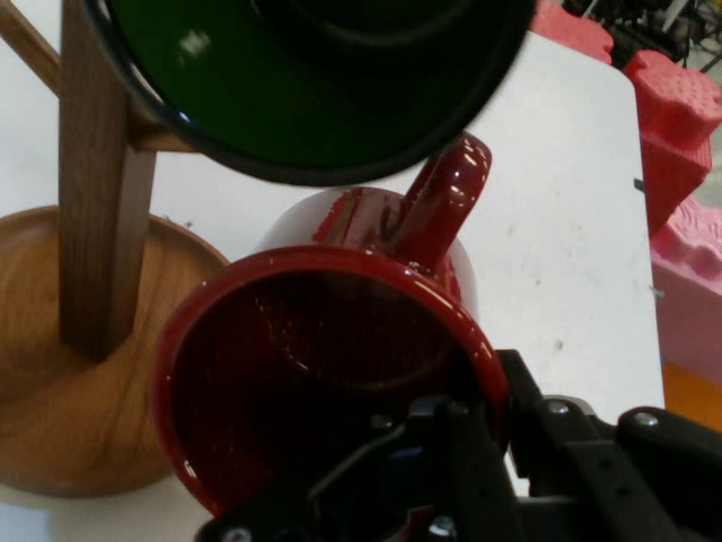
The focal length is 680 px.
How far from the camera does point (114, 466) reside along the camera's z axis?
275 mm

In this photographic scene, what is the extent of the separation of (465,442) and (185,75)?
0.10m

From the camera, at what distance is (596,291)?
0.45m

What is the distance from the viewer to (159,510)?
0.28 metres

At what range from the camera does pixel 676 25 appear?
8.136 ft

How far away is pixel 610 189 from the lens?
1.777 ft

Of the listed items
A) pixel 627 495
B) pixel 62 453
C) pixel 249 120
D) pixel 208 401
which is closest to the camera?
pixel 627 495

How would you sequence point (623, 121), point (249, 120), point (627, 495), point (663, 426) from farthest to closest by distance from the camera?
1. point (623, 121)
2. point (249, 120)
3. point (663, 426)
4. point (627, 495)

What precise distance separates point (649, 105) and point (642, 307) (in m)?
0.74

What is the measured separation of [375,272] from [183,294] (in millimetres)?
213

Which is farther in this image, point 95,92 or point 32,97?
point 32,97

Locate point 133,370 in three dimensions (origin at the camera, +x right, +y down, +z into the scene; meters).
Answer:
(-0.101, 0.045, 0.304)

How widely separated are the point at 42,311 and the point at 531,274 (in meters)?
0.29

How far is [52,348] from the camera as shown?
29.9cm

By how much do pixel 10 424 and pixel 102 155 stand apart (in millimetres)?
128

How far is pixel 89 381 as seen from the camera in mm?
294

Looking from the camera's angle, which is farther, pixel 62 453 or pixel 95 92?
pixel 62 453

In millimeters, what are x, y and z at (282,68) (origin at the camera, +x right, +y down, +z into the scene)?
(-21, -54, 185)

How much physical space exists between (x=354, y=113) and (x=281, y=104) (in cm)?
1.9

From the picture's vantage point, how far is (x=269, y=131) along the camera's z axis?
163mm

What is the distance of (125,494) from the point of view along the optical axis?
0.28 metres

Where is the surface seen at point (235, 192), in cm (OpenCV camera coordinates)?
(-7.6, -4.7, 41.1)

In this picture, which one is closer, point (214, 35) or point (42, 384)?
point (214, 35)
